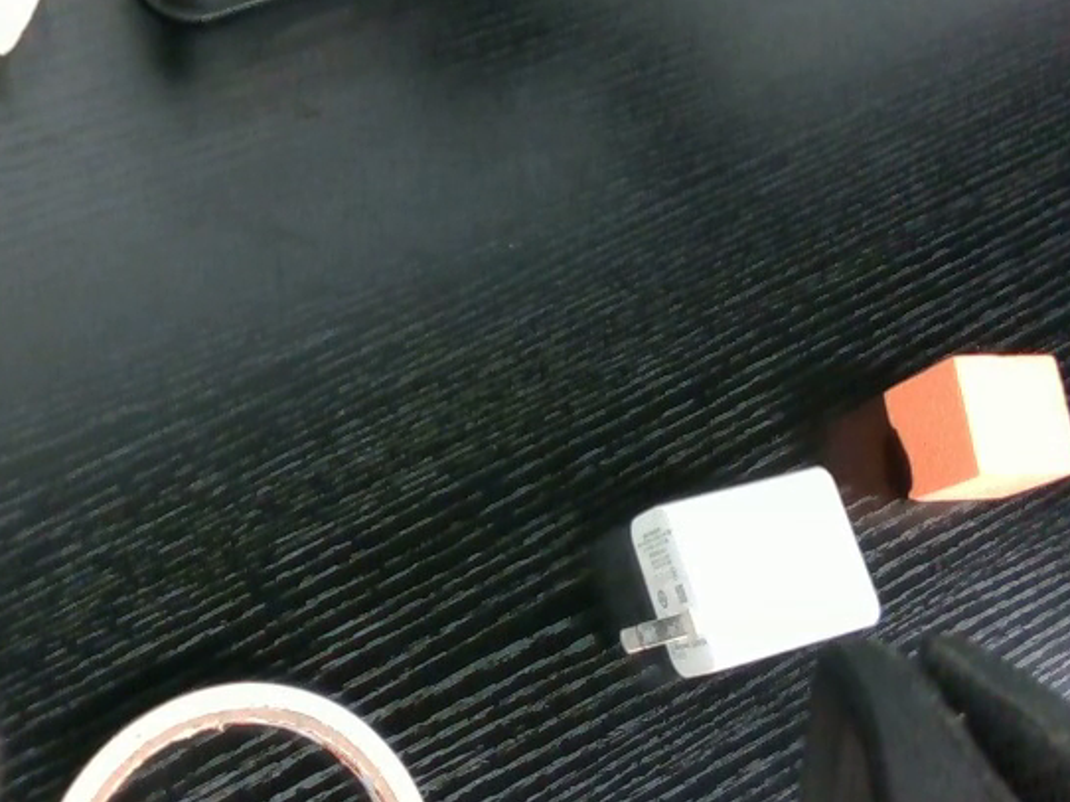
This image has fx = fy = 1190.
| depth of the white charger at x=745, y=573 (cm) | 32.3 |
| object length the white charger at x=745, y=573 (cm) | 7.1 |
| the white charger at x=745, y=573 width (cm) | 4.7 |
